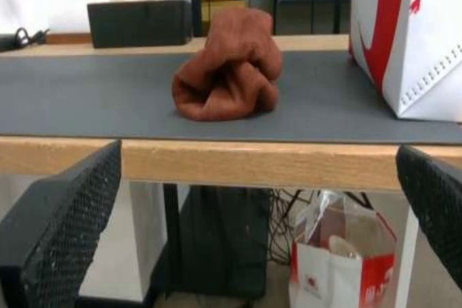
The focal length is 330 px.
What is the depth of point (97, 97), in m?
0.387
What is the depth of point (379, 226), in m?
1.066
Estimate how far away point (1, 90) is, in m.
0.440
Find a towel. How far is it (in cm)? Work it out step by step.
Position in the image: (225, 83)
Edge pixels: (184, 64), (281, 64)
Size in pixels = 281 − 184 = 97 px
Real size ≈ 9.2 cm
Depth = focal length × real size ÷ size in pixels = 330 × 9.2 ÷ 97 = 31.3 cm
